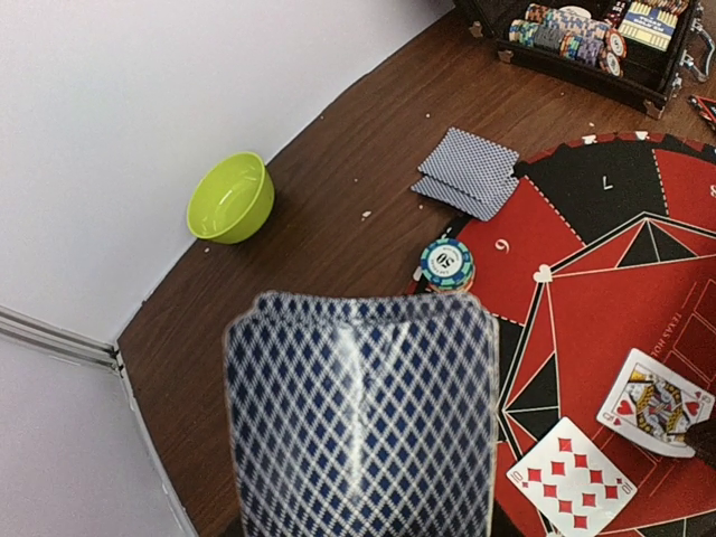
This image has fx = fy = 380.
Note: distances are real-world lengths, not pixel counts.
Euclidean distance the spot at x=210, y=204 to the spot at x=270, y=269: 124 millimeters.
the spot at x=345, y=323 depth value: 64 millimeters.
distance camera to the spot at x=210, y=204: 424 millimeters.
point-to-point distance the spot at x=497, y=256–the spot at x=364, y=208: 142 millimeters.
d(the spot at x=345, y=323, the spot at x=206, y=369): 363 millimeters.
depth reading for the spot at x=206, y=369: 372 millimeters.
